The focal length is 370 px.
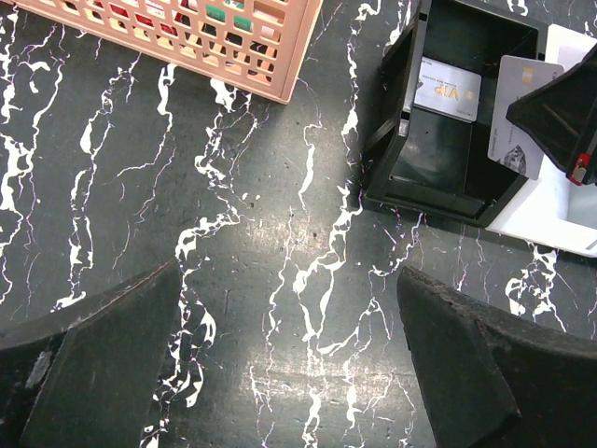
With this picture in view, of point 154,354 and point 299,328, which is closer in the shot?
point 154,354

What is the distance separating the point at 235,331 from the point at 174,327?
5.1 cm

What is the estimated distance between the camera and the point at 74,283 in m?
0.300

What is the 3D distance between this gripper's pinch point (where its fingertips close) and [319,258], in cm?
18.8

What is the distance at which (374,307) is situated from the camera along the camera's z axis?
33.7cm

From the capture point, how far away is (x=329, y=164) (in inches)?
13.74

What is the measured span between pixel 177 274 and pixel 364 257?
0.738ft

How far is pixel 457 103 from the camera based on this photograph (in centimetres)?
37.3

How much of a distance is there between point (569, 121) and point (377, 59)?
199 mm

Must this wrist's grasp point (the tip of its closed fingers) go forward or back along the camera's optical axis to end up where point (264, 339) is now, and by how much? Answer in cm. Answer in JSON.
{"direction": "forward", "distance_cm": 16.9}

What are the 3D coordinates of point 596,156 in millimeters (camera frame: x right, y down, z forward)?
(167, -38, 198)

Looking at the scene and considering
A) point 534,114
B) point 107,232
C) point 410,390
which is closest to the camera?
point 534,114

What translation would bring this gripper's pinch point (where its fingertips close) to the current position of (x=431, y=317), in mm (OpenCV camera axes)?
(45, 9, -38)

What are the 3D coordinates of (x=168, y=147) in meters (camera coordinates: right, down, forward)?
(-0.111, -0.071, 0.327)

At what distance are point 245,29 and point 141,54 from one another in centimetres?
12.1

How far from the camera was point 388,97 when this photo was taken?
351mm

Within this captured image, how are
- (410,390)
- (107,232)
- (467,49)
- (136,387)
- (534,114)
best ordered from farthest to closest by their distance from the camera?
(467,49)
(410,390)
(107,232)
(534,114)
(136,387)

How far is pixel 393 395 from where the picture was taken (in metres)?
0.329

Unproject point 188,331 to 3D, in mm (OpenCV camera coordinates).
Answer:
(-87, 89, 309)

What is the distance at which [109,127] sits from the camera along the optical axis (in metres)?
0.321

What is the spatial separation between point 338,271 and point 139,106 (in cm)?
23.4

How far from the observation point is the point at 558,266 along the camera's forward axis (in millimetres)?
373

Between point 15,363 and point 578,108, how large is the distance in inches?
11.37

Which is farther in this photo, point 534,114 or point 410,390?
point 410,390

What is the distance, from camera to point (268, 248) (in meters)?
0.329

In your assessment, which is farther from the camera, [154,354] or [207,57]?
[207,57]

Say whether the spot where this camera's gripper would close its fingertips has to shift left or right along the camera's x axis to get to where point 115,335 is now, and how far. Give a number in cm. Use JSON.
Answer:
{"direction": "left", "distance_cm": 4.4}
